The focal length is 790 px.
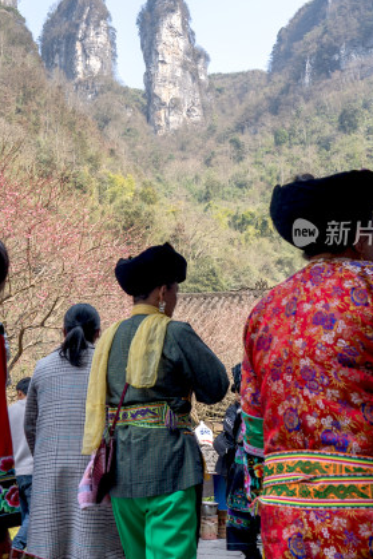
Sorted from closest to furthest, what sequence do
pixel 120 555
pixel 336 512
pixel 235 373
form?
pixel 336 512
pixel 120 555
pixel 235 373

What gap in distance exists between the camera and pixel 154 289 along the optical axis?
2.82 metres

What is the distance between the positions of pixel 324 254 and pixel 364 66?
7922 cm

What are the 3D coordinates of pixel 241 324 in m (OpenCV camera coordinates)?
(1.56, 1.27, 22.91)

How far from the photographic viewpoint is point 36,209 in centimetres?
1377

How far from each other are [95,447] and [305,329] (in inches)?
54.4

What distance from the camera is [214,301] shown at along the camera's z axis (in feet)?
85.6

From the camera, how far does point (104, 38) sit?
7575cm

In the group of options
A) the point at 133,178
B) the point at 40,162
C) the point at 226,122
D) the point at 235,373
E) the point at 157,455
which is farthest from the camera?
the point at 226,122

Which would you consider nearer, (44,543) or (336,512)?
(336,512)

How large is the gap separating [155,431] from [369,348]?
122cm

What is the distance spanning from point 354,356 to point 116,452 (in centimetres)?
131

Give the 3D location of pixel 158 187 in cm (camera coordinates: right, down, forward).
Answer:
(-183, -596, 5121)

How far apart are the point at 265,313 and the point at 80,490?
141 centimetres

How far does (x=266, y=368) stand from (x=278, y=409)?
98 mm

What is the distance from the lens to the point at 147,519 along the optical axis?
2592mm

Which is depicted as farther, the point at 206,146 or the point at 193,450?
the point at 206,146

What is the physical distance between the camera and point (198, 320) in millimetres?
23597

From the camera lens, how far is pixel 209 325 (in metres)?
22.8

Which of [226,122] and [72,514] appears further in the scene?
[226,122]

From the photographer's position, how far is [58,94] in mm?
40161

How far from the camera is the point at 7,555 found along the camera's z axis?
197cm

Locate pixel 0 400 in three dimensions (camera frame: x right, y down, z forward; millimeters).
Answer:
(-471, 306, 2008)
